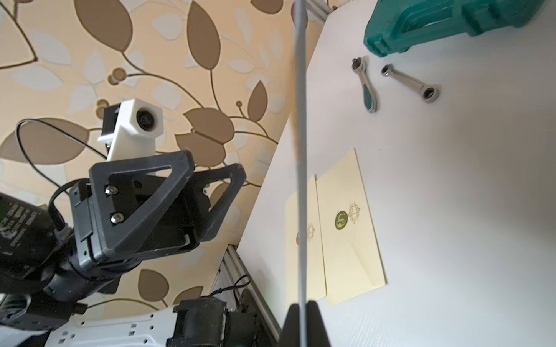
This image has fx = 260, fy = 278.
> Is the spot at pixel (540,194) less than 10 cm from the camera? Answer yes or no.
No
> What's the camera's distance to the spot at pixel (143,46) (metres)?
Around 0.646 m
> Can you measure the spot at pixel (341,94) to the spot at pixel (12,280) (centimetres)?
Around 52.3 cm
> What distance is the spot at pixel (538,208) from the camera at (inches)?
Around 8.0 in
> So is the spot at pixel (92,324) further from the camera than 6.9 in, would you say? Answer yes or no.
Yes
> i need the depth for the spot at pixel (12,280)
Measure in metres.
Around 0.237 m
